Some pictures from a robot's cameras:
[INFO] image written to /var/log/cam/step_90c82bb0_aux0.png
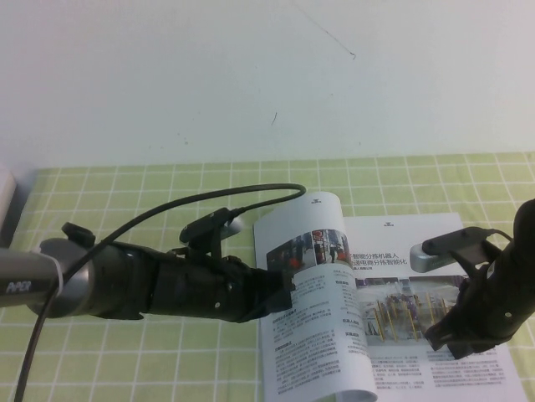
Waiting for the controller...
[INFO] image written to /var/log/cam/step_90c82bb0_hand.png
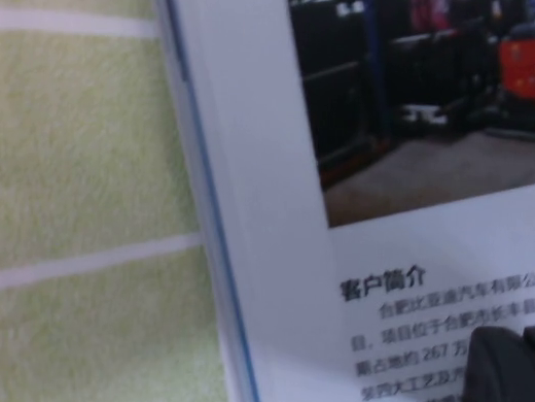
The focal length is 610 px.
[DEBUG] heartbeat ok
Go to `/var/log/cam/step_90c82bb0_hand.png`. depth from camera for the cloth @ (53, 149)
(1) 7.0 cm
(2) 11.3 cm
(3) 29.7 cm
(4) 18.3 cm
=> 2
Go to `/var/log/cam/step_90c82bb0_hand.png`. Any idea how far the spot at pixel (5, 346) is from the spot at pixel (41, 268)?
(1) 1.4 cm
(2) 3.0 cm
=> 1
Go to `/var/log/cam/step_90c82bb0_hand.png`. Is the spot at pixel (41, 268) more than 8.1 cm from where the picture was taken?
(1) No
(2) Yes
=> 2
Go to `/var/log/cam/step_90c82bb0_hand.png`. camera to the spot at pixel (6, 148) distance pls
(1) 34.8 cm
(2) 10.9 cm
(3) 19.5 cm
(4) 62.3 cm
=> 2
